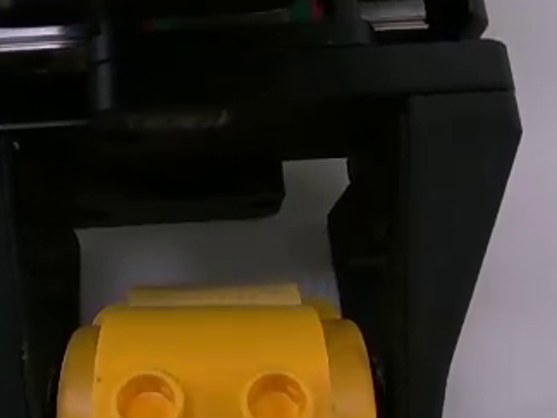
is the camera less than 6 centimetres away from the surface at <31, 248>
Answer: no
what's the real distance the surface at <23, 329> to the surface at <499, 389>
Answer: 9.9 centimetres
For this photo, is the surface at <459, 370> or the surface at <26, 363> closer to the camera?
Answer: the surface at <26, 363>
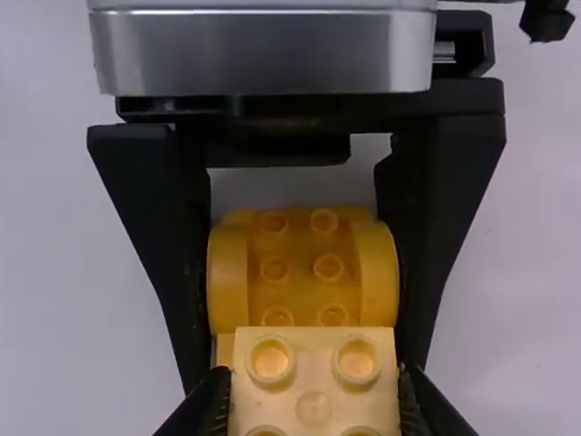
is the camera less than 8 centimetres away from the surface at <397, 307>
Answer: no
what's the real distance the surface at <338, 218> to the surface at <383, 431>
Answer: 5.4 centimetres
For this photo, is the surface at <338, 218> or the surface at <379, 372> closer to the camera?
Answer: the surface at <379, 372>
